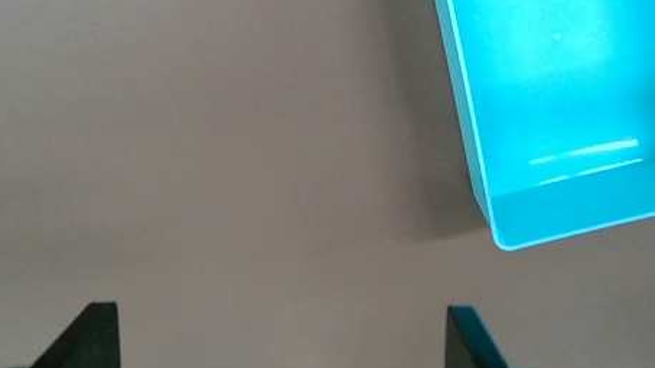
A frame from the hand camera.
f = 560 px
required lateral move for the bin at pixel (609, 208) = right
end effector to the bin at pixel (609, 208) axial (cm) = 33
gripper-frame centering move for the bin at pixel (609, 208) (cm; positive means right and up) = [27, -6]
